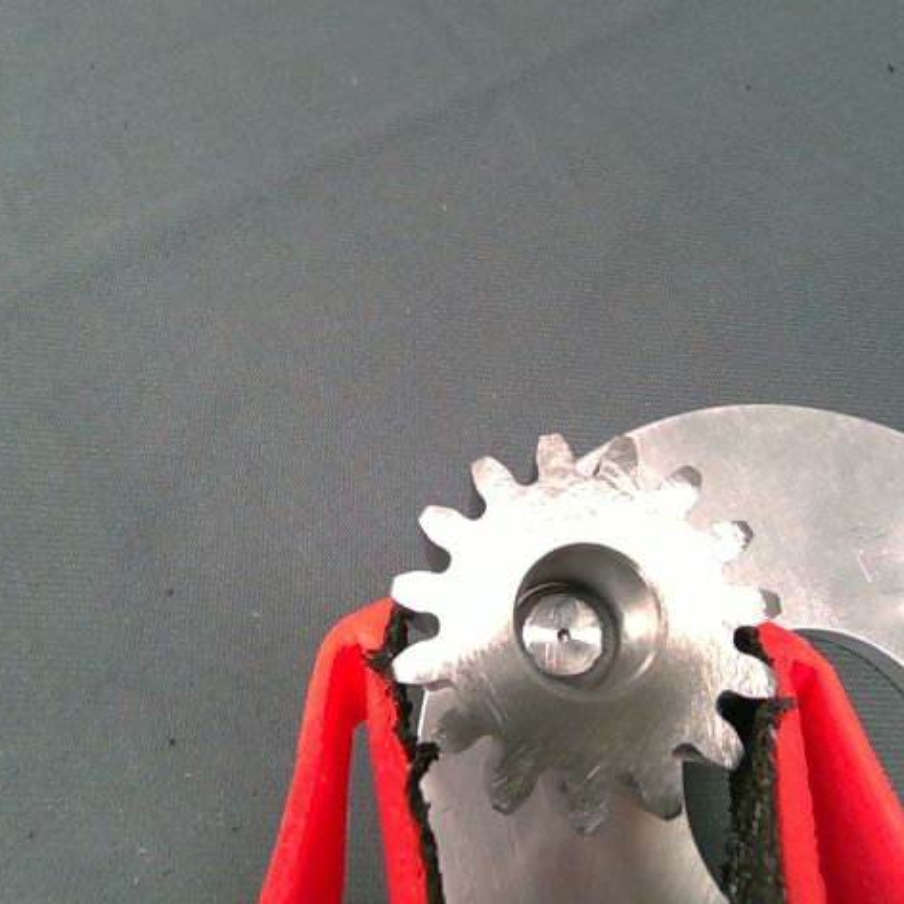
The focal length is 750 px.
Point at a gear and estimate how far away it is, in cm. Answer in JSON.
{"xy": [585, 606], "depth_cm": 9.5}
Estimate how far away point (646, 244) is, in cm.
15.9
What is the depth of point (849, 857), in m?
0.068
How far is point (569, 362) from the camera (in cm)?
14.8
